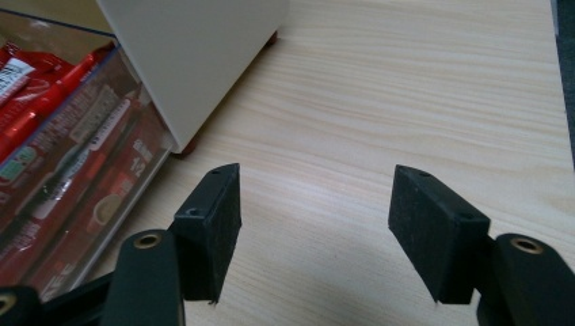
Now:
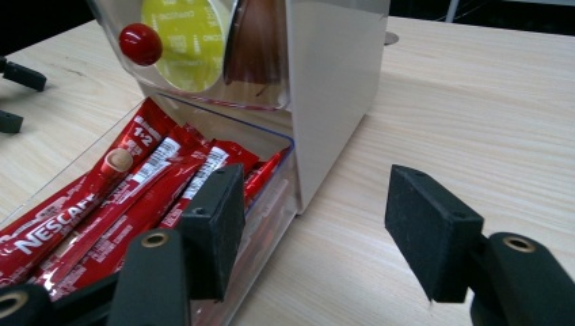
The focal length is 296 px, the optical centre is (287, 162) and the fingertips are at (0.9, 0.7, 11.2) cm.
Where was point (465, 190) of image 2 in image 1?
[389, 112]
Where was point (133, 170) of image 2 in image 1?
out of view
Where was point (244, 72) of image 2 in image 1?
out of view
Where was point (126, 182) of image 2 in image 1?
out of view
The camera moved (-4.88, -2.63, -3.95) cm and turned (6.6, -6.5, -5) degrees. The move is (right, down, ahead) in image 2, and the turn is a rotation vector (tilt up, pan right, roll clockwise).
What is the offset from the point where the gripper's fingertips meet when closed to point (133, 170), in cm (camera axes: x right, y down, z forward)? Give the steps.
Same point in image 1: out of view, so can't triangulate
Depth by eye ≈ 18.3 cm
Right of the camera = (x − centre x) × depth ÷ focal length = (133 − 287) × 18.3 ÷ 296 = -9.5 cm
Down from the camera = (y − centre y) × depth ÷ focal length = (170 − 162) × 18.3 ÷ 296 = 0.5 cm
Offset = (right, down, depth) − fingertips = (-9.5, 0.5, 18.3) − (0.9, 0.7, 11.2) = (-10.4, -0.2, 7.1) cm
Between the fingers? no
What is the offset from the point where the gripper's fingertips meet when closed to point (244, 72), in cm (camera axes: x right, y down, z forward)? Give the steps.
Same point in image 1: out of view, so can't triangulate
Depth by eye ≈ 13.5 cm
Right of the camera = (x − centre x) × depth ÷ focal length = (244 − 287) × 13.5 ÷ 296 = -2.0 cm
Down from the camera = (y − centre y) × depth ÷ focal length = (72 − 162) × 13.5 ÷ 296 = -4.1 cm
Offset = (right, down, depth) − fingertips = (-2.0, -4.1, 13.5) − (0.9, 0.7, 11.2) = (-2.9, -4.8, 2.3) cm
Between the fingers? no
